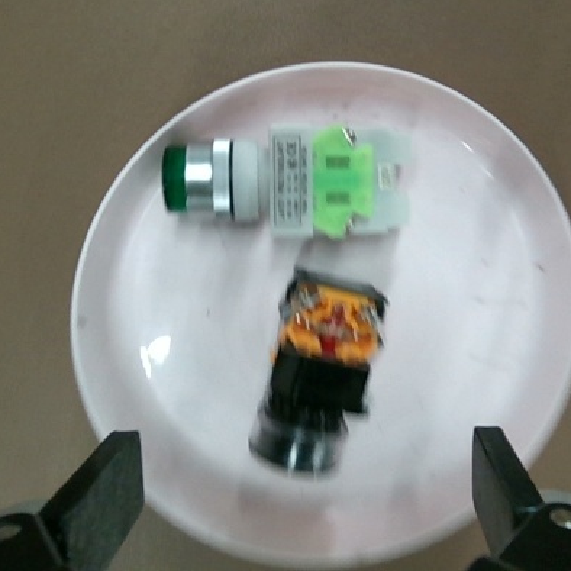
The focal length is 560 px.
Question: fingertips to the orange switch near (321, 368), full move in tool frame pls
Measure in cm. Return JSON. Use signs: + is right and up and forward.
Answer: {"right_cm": 0.2, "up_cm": 1.2, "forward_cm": 2.9}

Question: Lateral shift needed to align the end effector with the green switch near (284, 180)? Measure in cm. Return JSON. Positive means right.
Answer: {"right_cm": -1.0}

